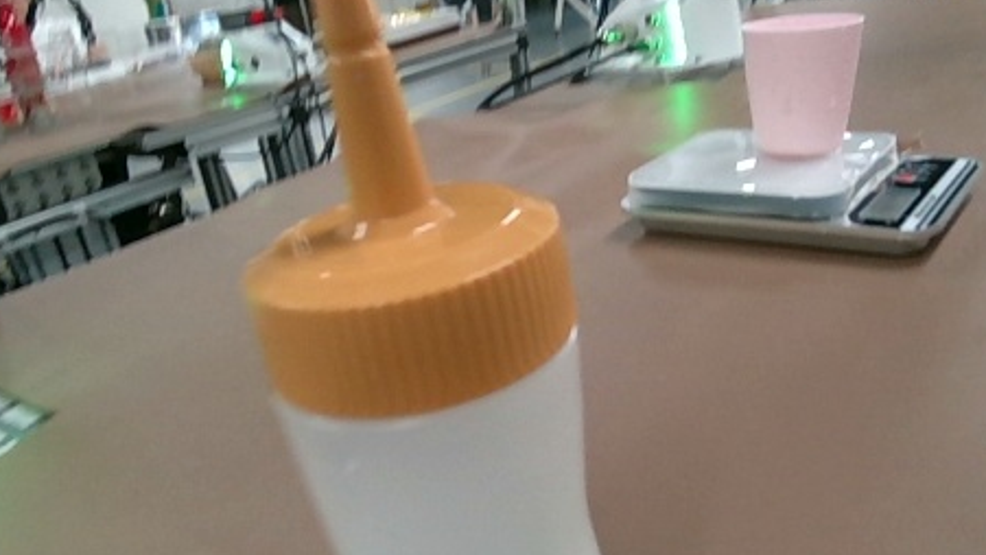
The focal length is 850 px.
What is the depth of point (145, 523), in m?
0.352
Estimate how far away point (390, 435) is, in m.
0.143
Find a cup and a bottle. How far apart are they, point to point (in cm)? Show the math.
Cup: at (803, 81), depth ~ 52.9 cm
Bottle: at (449, 505), depth ~ 15.2 cm
Difference in the image plane ~ 26.2 cm
Depth difference = 52.9 - 15.2 = 37.7 cm
Total distance = sqrt(difference in the image plane**2 + depth difference**2) = sqrt(26.2**2 + 37.7**2) = 45.9 cm
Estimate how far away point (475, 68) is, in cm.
202.6
